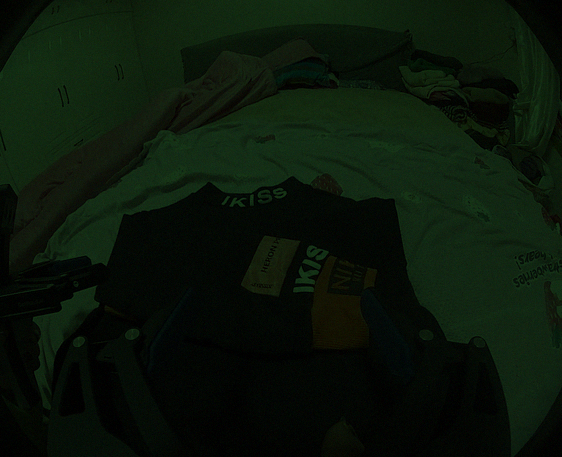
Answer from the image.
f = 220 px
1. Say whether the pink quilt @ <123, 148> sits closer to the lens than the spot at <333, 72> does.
yes
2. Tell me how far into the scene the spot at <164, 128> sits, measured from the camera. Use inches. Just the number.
26.5
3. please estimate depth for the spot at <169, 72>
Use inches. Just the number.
69.1
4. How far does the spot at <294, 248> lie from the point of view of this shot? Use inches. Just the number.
8.7
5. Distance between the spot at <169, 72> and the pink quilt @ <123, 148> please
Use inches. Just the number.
85.2
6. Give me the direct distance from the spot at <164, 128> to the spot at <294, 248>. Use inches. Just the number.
29.9
